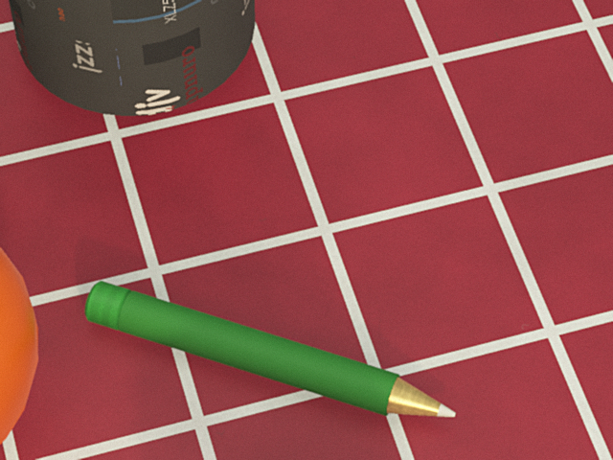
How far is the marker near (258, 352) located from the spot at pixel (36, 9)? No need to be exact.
It's about 12 cm.

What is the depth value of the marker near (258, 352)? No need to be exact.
It's about 51 cm away.

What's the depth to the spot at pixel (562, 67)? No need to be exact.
I'd say 58 cm.

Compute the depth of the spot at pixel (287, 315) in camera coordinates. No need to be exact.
About 53 cm.

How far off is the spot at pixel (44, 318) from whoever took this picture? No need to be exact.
It's 53 cm away.

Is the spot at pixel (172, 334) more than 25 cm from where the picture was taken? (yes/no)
Yes

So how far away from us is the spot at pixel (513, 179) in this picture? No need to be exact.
It's about 56 cm away.

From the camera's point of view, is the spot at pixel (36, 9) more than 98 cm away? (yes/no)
No

